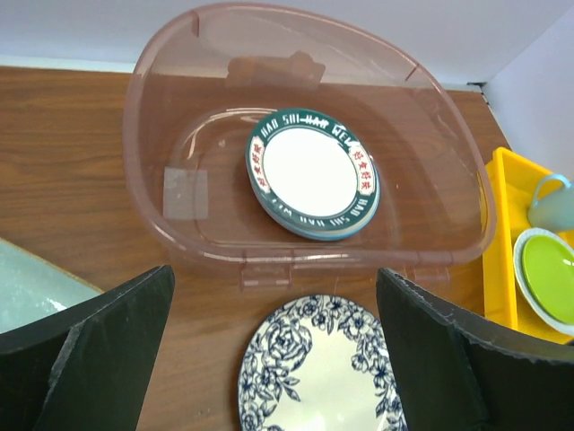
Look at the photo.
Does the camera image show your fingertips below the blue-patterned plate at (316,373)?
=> No.
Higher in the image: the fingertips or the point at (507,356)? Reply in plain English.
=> The fingertips are higher in the image.
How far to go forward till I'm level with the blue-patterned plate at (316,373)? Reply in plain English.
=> In the pointing direction, the distance still to close between the jaws and the blue-patterned plate at (316,373) is 5.9 cm.
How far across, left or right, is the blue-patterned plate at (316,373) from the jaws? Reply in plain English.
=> In the left-right direction, the blue-patterned plate at (316,373) is displaced from the claw by 3.6 cm right.
